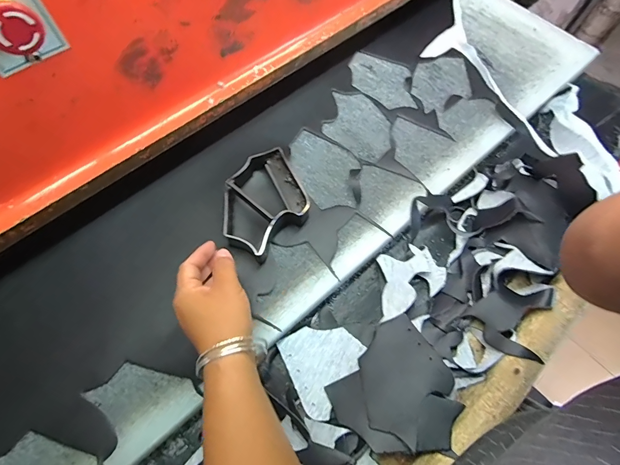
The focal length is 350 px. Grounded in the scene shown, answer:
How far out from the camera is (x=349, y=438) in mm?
371

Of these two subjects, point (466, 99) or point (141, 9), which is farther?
point (466, 99)

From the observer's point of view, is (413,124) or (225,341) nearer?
(225,341)

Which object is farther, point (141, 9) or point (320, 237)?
point (320, 237)

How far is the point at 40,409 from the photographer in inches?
14.43

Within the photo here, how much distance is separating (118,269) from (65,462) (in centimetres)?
20.1

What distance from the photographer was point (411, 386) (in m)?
0.390

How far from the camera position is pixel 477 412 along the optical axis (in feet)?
1.212

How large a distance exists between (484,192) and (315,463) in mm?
420

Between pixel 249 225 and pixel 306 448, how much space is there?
26.8 cm

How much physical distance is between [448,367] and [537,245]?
20.5cm

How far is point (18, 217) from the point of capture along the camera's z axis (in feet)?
1.253

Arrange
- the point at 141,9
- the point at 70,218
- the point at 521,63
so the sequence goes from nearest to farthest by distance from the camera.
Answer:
1. the point at 141,9
2. the point at 70,218
3. the point at 521,63

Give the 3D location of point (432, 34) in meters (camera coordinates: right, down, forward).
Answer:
(0.296, -0.479, 0.858)

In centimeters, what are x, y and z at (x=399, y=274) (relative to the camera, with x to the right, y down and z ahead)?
(11.8, 5.6, 46.6)

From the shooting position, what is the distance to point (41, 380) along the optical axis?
376 mm

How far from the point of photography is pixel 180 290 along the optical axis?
341 millimetres

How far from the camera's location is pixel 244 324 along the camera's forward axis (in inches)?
12.51

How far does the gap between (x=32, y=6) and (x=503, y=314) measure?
548mm

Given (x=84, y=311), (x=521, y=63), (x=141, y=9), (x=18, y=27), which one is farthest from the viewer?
(x=521, y=63)

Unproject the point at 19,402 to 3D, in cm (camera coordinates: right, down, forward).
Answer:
(-30.1, 17.6, 36.7)

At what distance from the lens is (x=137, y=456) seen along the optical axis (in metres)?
0.354

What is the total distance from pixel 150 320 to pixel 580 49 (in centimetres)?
85.1
